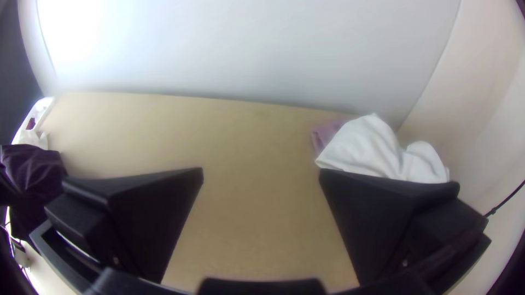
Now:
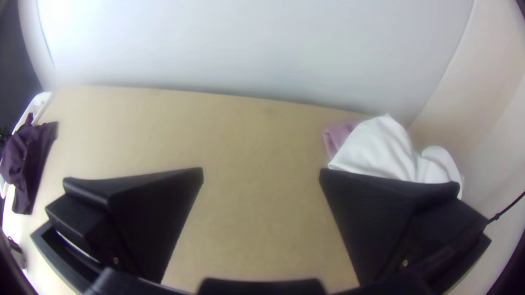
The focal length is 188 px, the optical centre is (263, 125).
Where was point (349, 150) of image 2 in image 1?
[335, 147]
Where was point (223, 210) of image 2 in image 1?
[221, 203]
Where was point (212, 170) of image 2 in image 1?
[211, 170]
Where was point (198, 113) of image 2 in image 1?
[196, 116]
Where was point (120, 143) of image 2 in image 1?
[123, 146]
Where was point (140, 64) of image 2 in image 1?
[140, 71]
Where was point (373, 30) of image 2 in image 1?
[359, 35]
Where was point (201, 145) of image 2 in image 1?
[199, 145]
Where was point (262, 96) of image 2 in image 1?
[256, 100]
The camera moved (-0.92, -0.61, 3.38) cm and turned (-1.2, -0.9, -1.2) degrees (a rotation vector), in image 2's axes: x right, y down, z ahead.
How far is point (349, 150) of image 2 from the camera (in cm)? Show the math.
In image 1: (335, 147)
Lens distortion: too large to triangulate
Estimated depth ≈ 30.3 cm
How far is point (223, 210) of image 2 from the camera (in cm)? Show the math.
In image 1: (221, 203)
Lens distortion: too large to triangulate
Estimated depth ≈ 27.2 cm
